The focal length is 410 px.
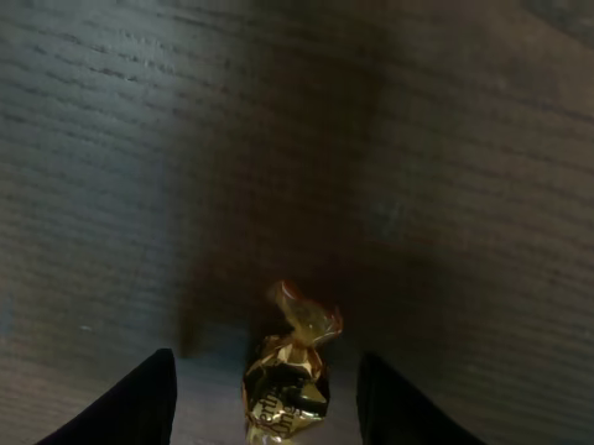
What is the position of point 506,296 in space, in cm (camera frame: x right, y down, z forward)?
(5.3, 1.9, 10.6)

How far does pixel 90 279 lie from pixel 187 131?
44mm

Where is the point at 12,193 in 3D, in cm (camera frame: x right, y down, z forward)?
(-6.5, -0.7, 8.9)

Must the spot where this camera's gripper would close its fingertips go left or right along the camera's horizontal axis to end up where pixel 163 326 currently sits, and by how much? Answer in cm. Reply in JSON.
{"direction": "left", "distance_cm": 2.8}

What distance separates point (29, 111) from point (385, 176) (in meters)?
0.08

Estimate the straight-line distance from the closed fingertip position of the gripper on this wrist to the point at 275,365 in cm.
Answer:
0.7

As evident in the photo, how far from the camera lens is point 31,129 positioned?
8.5 centimetres

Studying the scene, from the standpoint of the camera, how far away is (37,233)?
0.09 meters

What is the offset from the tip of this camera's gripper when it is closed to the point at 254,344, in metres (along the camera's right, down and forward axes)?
(-0.005, 0.000, 0.006)

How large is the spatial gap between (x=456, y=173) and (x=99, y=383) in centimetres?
10.6

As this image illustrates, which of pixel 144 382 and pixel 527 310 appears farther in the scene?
pixel 527 310

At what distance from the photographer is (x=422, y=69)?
87 millimetres

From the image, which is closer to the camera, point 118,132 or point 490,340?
point 118,132

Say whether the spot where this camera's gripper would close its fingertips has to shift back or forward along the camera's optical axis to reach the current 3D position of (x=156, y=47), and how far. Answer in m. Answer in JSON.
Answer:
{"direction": "back", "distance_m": 0.017}

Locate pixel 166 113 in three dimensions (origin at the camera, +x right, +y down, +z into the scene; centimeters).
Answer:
(-2.8, -2.4, 8.6)

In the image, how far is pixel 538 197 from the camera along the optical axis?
9.8 cm

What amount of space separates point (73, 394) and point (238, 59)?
98mm

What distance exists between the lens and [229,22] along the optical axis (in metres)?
0.08

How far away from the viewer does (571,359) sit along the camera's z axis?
113mm

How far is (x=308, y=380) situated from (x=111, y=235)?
0.187ft

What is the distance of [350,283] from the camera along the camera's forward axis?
0.334ft

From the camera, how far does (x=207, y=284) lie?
9.9cm

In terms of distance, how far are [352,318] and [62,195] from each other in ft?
0.25

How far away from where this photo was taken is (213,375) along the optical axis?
108mm
